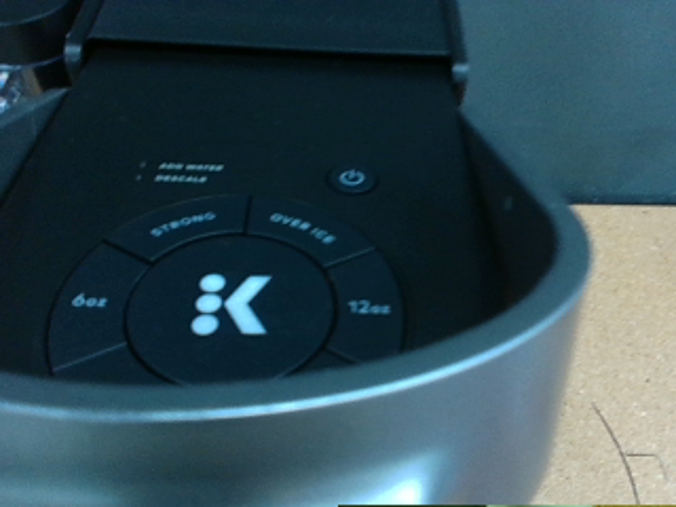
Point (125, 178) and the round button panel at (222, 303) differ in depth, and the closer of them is the round button panel at (222, 303).
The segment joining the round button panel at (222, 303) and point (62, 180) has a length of 5.3 cm.
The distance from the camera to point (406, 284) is 14.0 cm.
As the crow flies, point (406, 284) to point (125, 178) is 7.2 cm.
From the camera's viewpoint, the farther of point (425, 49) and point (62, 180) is point (425, 49).
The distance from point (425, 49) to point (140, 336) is 12.1 cm.
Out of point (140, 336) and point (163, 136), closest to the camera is point (140, 336).
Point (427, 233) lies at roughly 15.0 cm from the camera.
